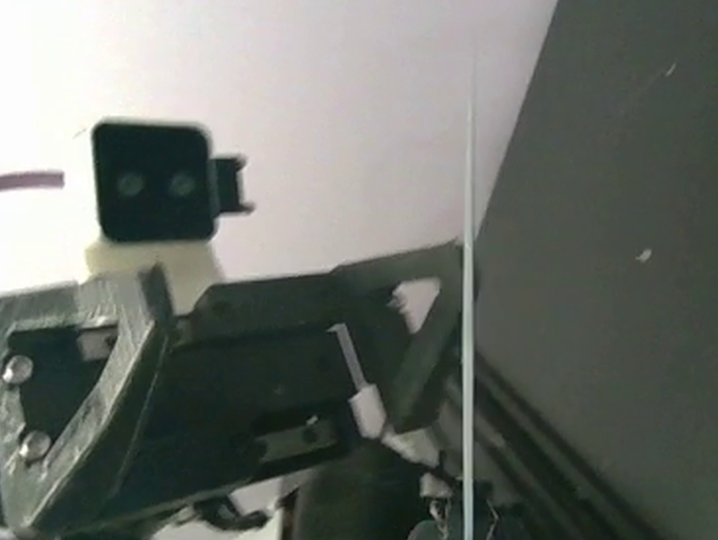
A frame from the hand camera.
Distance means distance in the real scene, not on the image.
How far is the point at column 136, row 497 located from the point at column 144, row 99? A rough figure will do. 48 cm.
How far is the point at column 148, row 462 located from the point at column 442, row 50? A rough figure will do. 53 cm.
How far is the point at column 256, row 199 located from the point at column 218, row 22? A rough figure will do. 15 cm.
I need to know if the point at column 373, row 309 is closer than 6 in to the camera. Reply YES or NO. NO.
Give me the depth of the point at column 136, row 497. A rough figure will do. 23 cm.
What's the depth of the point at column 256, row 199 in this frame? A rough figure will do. 68 cm.
